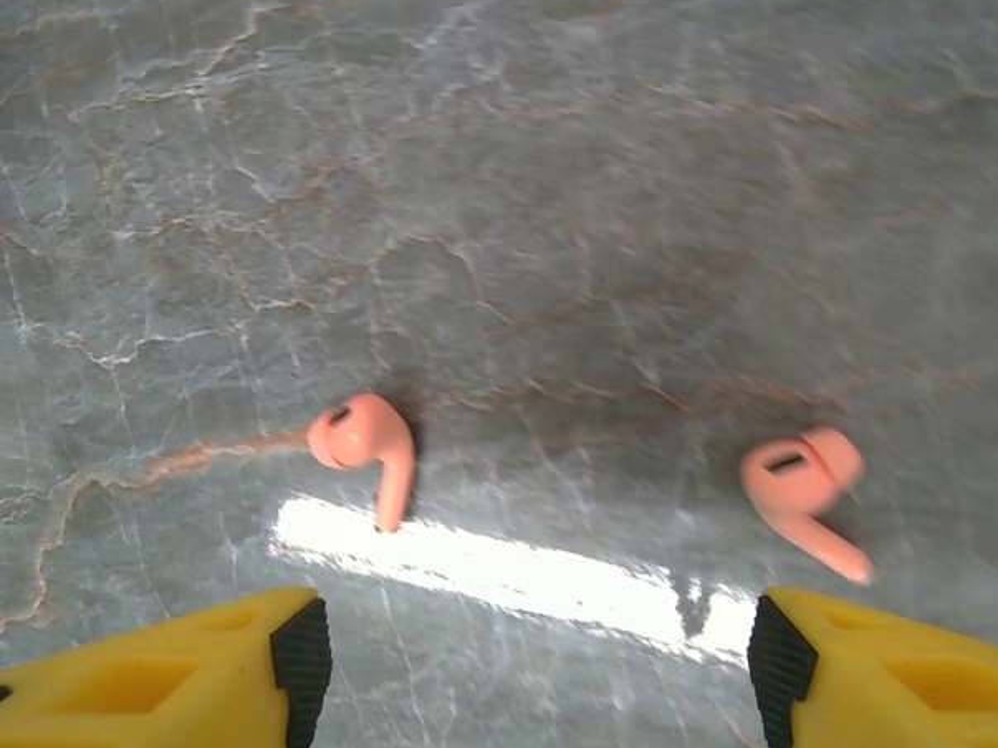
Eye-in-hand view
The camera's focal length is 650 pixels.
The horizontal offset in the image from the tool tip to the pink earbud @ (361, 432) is 37 mm left.
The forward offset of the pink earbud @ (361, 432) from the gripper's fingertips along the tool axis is 48 mm.
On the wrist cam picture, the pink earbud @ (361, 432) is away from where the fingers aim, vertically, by 2 mm up.
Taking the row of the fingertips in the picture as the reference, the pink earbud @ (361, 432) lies above it.
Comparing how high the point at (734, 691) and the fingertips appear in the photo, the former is lower.
